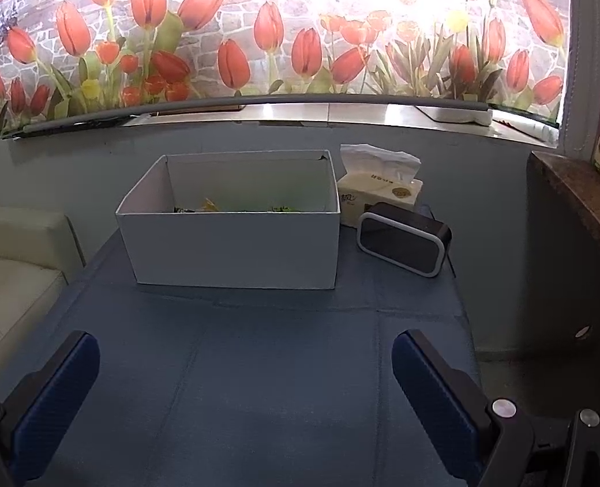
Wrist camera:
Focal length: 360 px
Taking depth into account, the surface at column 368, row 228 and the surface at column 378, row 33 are 38 centimetres apart.
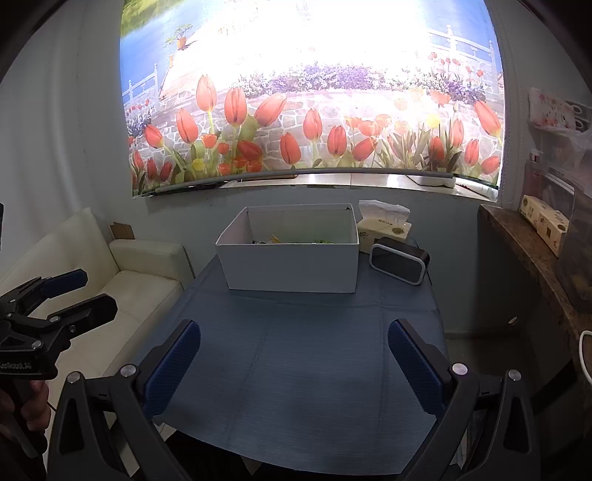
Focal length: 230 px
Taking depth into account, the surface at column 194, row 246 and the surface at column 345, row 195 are 71 centimetres apart.
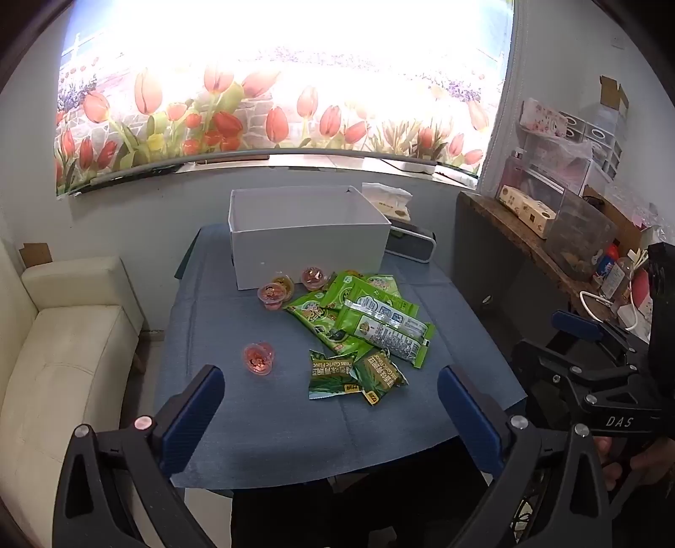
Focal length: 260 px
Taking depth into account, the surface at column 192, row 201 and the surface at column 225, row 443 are 67 centimetres apart.
